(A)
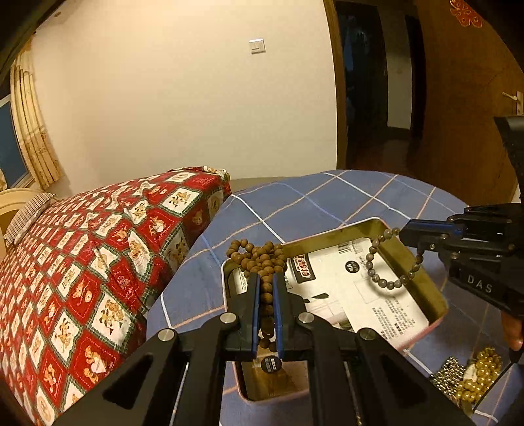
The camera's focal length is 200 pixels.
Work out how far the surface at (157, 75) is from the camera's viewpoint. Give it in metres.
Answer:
0.992
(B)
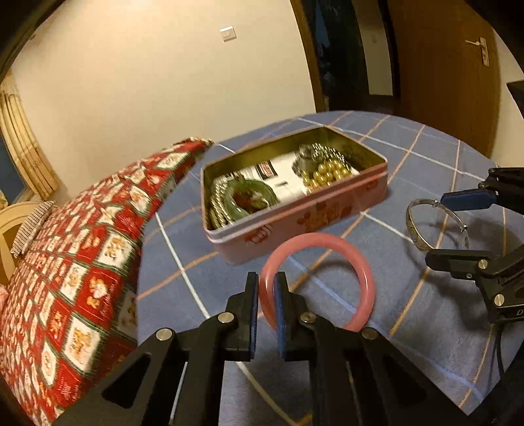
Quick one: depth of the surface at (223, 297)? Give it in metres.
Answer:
0.169
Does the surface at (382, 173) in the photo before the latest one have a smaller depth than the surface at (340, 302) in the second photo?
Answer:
Nope.
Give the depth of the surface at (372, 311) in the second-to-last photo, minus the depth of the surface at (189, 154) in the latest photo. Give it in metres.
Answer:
-0.321
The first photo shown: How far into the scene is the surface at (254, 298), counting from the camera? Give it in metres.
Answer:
0.093
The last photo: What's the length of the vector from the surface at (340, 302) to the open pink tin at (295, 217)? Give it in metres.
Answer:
0.084
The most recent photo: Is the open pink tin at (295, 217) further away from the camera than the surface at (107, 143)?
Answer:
Nope.
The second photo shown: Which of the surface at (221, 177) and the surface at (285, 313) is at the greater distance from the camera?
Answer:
surface at (221, 177)
